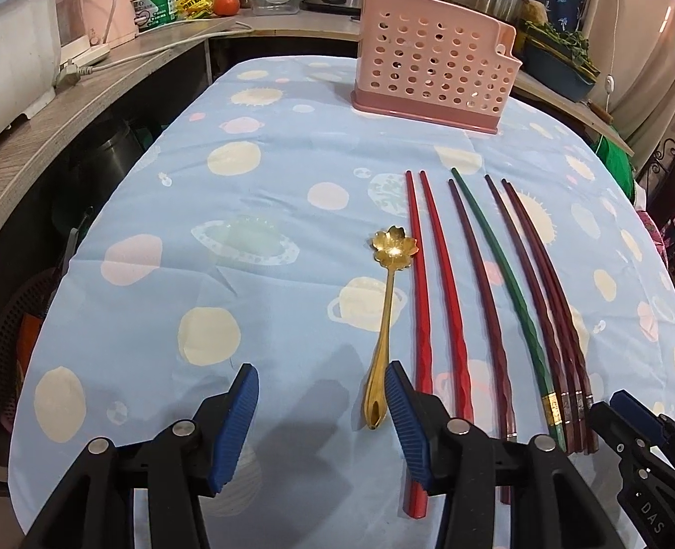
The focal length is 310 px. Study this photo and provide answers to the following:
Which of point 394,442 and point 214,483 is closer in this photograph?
point 214,483

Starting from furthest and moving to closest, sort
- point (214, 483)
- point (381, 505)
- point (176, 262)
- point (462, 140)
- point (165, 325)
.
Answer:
point (462, 140) → point (176, 262) → point (165, 325) → point (381, 505) → point (214, 483)

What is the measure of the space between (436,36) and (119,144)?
1.555 ft

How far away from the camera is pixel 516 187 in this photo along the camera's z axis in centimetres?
25.3

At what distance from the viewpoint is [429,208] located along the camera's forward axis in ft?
0.715

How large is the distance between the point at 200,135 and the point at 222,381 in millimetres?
234

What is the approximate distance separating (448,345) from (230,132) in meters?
0.259

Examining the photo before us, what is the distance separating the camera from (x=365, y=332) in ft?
0.520

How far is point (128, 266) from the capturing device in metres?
0.165

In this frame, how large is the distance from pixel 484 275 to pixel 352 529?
166 millimetres

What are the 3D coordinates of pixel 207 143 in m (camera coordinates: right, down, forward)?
(-0.116, -0.121, 0.244)

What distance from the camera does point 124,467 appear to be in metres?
0.056

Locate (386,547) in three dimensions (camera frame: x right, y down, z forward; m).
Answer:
(0.025, 0.123, 0.097)

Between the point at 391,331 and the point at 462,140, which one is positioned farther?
the point at 462,140

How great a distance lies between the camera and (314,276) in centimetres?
17.5

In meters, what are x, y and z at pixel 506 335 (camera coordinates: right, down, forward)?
(0.104, 0.036, 0.164)

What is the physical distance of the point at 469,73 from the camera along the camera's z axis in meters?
0.256

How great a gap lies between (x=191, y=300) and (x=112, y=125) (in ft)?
1.414

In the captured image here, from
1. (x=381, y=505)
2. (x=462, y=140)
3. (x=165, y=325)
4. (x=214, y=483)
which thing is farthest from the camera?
(x=462, y=140)

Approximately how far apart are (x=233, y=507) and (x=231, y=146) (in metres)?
0.263

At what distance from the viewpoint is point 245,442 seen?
120mm

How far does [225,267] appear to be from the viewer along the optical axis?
17.2 centimetres
